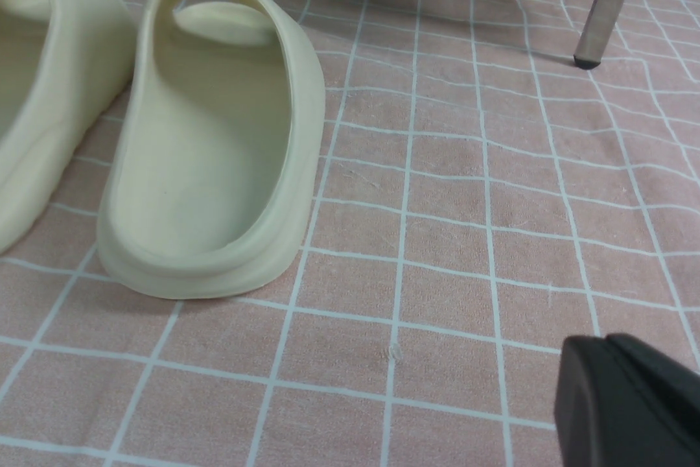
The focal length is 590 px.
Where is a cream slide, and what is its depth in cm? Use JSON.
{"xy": [202, 221], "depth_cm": 28.5}
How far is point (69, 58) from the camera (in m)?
0.306
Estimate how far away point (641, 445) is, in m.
0.076
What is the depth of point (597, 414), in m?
0.088
